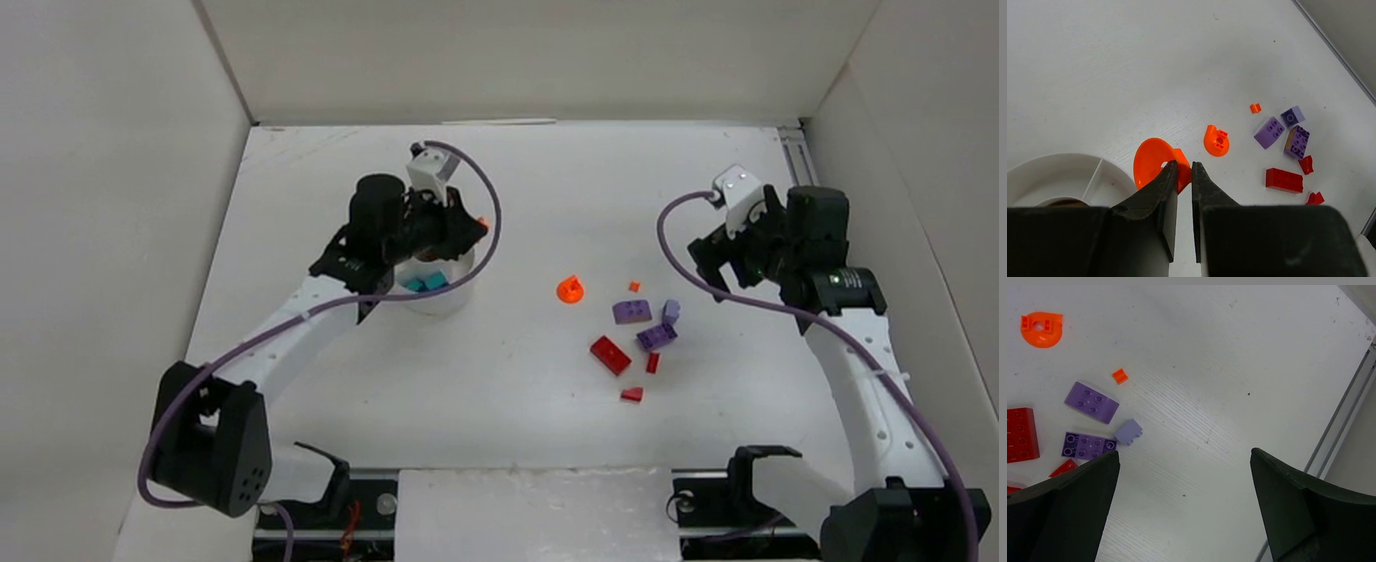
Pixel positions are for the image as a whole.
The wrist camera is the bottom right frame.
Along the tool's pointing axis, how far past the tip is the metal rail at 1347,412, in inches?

9

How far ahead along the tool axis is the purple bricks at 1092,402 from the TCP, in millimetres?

128

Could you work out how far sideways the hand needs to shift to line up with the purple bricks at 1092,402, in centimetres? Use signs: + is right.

-12

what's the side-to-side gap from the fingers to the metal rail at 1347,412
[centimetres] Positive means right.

+31

